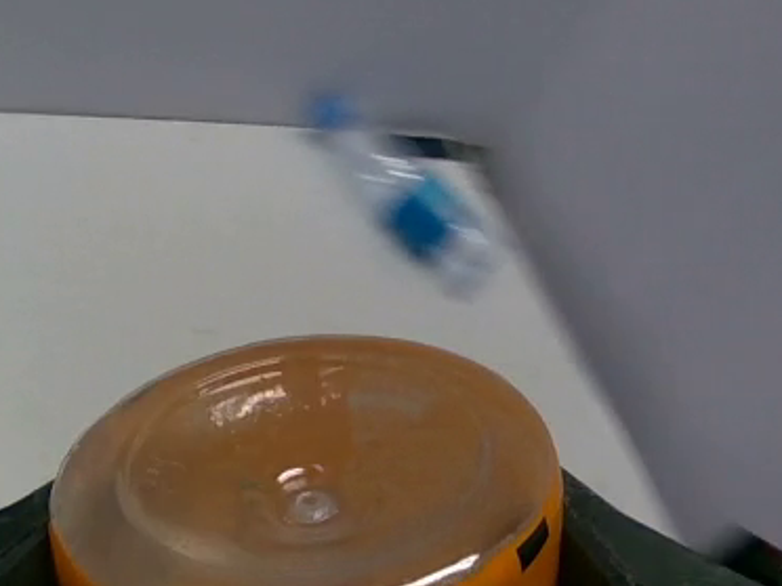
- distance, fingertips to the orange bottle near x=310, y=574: 6.3 cm
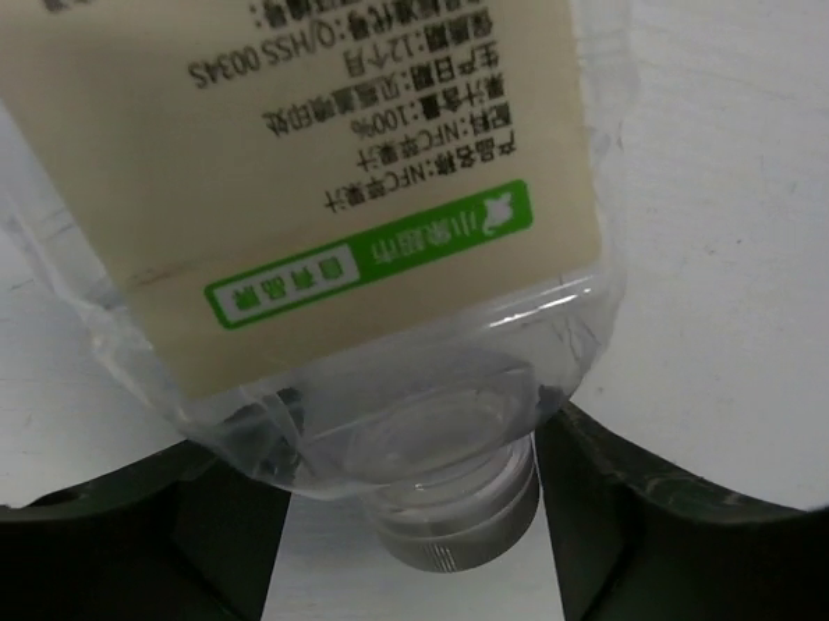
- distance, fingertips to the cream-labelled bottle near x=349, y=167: 10.2 cm
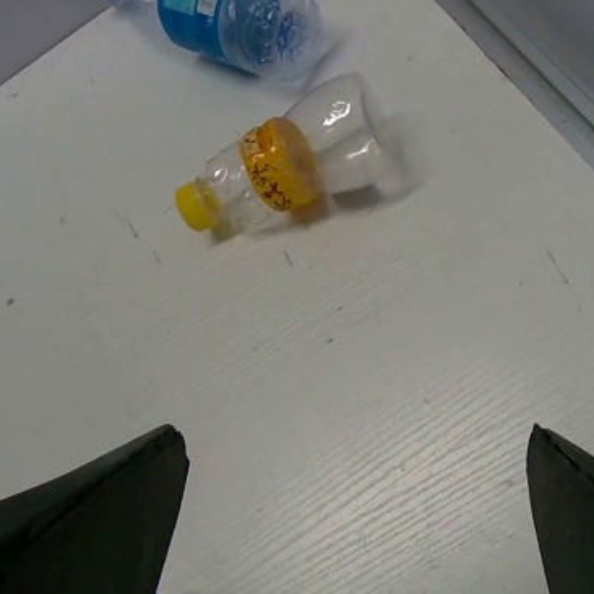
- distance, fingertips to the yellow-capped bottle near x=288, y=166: 27.6 cm
